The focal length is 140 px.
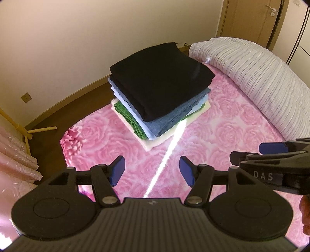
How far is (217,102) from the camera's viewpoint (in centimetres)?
55.6

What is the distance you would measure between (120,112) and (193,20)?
1.60 metres

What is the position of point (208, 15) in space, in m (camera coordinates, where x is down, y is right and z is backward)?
(-1.391, 0.708, -1.360)

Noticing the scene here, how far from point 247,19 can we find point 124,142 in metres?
1.90

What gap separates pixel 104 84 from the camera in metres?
1.37

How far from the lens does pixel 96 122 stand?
1.662ft

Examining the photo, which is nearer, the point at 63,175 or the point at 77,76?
the point at 63,175

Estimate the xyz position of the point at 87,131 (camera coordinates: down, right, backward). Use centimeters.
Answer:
(2.7, -23.9, -48.9)

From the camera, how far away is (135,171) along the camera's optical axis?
1.387 ft

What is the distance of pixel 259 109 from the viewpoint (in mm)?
549

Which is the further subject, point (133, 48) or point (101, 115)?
point (133, 48)

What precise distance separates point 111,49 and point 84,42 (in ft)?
0.93

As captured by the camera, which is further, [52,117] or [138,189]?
[52,117]

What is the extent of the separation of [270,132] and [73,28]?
4.508 ft

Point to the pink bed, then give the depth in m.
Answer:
[223, 135], 0.480 m

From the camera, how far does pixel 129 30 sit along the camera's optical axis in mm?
1087

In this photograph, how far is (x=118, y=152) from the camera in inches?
17.86

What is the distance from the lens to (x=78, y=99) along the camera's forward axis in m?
1.28
